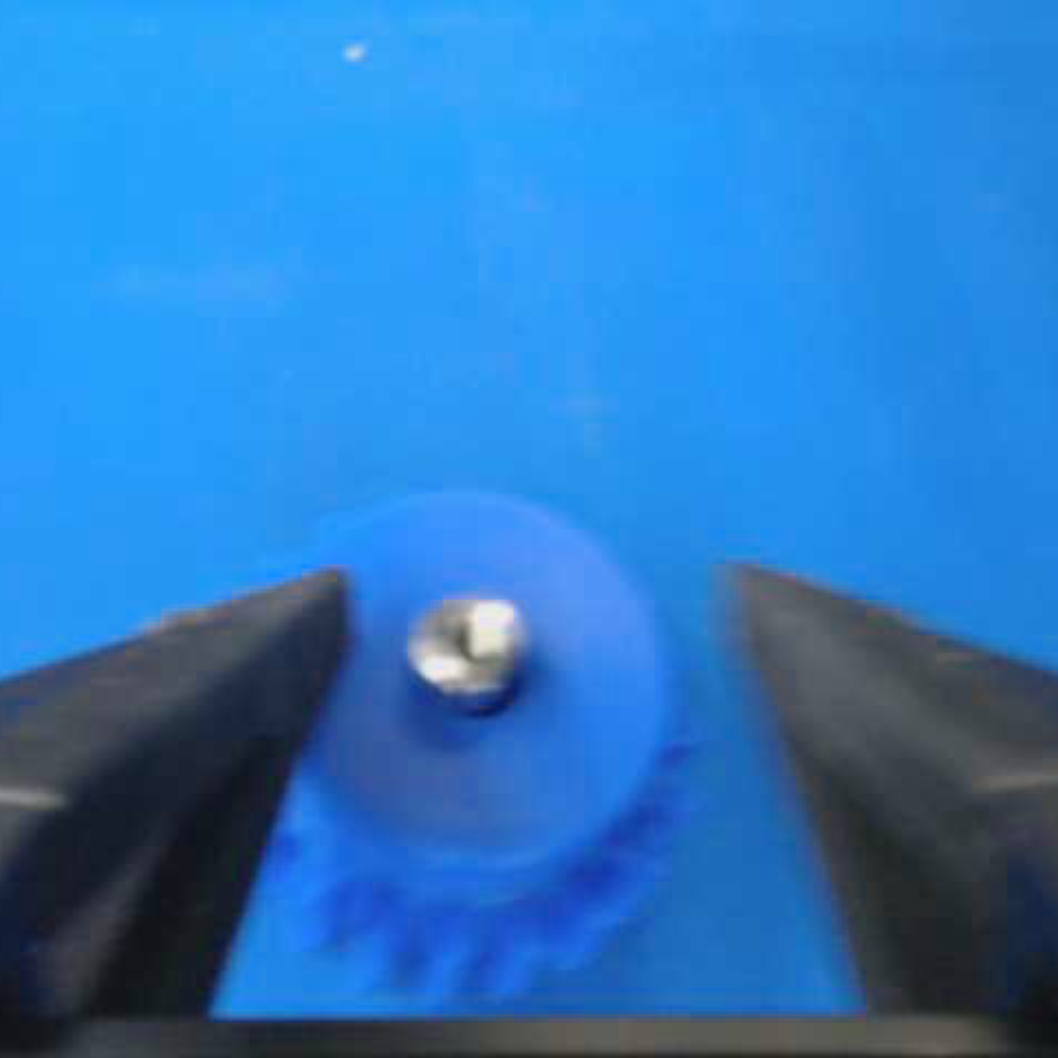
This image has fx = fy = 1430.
Estimate the camera's range to the gear seen at 483,730. In centimetres, please.

Approximately 16.5 cm.

What's the actual width across the shaft seen at 468,644? In centimetres, please.

About 1.3 cm, judging by the image.

the depth at the shaft seen at 468,644? In centimetres, please.

Its depth is about 16.2 cm.

